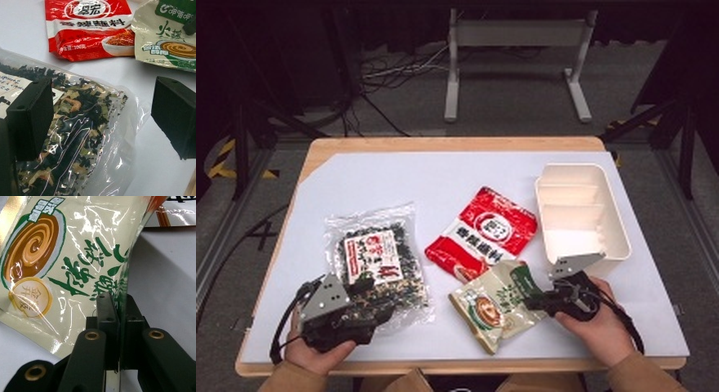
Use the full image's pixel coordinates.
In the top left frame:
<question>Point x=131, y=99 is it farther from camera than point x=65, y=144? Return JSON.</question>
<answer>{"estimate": true}</answer>
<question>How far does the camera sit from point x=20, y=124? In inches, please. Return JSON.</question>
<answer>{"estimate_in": 2.9}</answer>
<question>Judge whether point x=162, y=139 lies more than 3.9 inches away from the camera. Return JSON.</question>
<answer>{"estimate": true}</answer>
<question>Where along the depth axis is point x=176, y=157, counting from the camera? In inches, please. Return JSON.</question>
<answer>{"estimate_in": 6.7}</answer>
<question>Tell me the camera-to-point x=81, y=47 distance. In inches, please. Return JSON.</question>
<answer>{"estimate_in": 9.4}</answer>
